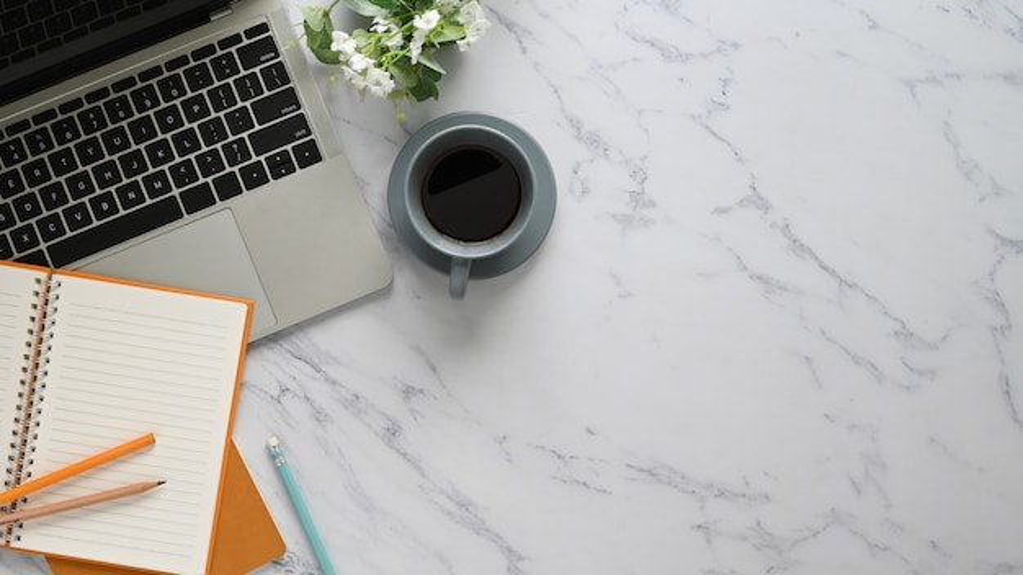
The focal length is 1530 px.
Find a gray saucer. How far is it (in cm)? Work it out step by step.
Position in the image: (535, 216)
Edges: (391, 177), (553, 214)
Apparent span = √((553 − 391)² + (214 − 177)²) = 166 px
Real span ≈ 11.6 cm
Depth = focal length × real span / apparent span = 1530 × 11.6 / 166 = 106.9 cm
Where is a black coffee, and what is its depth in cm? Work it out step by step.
Position in the image: (471, 193)
Edges: (420, 195), (520, 193)
Apparent span = √((520 − 420)² + (195 − 193)²) = 100 px
Real span ≈ 6.8 cm
Depth = focal length × real span / apparent span = 1530 × 6.8 / 100 = 104.0 cm
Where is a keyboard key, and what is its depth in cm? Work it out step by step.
Position in the image: (115, 231)
Edges: (51, 257), (178, 206)
Apparent span = √((178 − 51)² + (257 − 206)²) = 137 px
Real span ≈ 9.4 cm
Depth = focal length × real span / apparent span = 1530 × 9.4 / 137 = 105.0 cm
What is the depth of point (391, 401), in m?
1.079
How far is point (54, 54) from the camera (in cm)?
102.0
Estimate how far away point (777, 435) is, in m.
1.092
